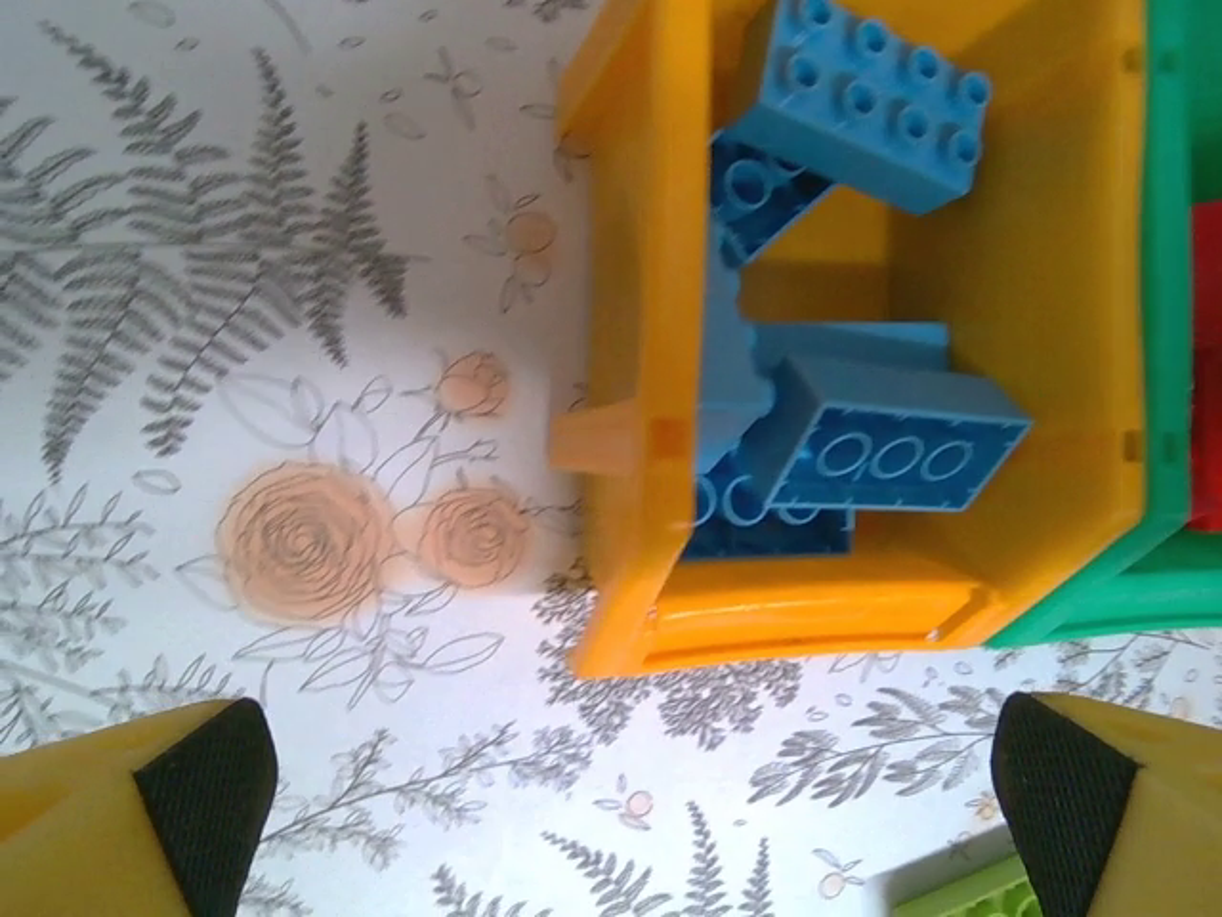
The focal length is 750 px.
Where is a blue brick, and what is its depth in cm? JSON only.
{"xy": [850, 104], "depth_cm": 17.5}
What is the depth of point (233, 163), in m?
0.179
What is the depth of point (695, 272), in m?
0.132
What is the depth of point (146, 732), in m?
0.081
